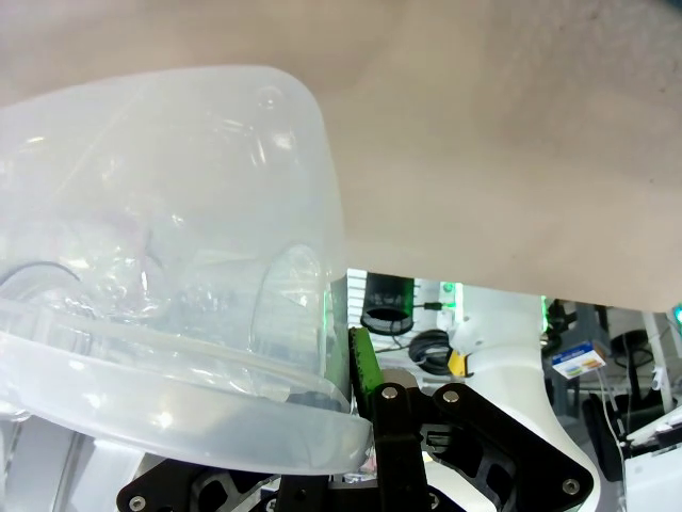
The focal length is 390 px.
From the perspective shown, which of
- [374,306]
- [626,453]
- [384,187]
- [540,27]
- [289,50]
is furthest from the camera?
[626,453]

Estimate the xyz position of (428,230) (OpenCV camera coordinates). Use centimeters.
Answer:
(7.8, -2.9, 33.9)

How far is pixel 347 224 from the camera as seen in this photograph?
0.35 metres

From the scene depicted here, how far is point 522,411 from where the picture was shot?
1.349ft

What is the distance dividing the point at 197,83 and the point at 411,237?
0.22 m

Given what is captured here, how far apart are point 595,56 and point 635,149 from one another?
9.2 centimetres

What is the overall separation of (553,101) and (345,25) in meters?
0.15

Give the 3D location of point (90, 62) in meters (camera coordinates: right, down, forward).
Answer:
(-0.203, -0.163, 0.235)

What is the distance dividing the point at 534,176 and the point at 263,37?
22.5 centimetres

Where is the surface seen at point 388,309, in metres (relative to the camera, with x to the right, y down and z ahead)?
(0.068, 0.067, 0.561)

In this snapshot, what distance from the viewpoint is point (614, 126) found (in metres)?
0.22

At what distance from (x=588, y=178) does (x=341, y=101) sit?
8.09 inches

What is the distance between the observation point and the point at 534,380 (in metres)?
0.44

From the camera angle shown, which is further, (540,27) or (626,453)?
(626,453)

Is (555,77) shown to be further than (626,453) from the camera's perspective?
No

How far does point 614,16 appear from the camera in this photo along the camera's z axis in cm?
16.3

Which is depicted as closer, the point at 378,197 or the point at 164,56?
the point at 164,56

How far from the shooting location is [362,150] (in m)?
0.28

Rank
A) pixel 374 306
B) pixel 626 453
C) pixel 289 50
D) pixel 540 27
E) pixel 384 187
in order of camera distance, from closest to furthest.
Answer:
pixel 540 27 → pixel 289 50 → pixel 384 187 → pixel 374 306 → pixel 626 453

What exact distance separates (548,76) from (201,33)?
23.5 cm

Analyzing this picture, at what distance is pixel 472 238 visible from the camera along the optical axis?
33.8 cm

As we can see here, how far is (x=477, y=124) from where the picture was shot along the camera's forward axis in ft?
0.82

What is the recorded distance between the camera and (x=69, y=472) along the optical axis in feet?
7.22
